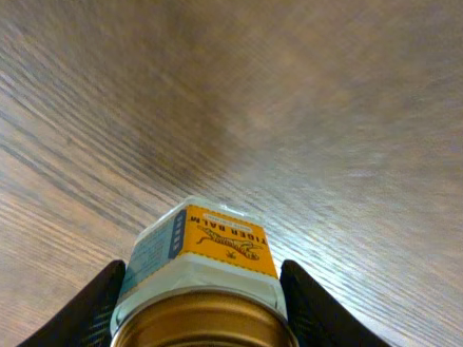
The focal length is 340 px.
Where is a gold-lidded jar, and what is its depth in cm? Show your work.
Location: (200, 316)
Endpoints: (129, 317), (282, 317)
Apparent size = 282 - 129 = 153 px
Physical size ≈ 3.2 cm
Distance = focal length × physical size / apparent size = 340 × 3.2 / 153 = 7.1 cm
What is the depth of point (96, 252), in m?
0.141
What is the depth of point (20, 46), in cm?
11.0
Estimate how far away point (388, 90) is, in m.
0.123
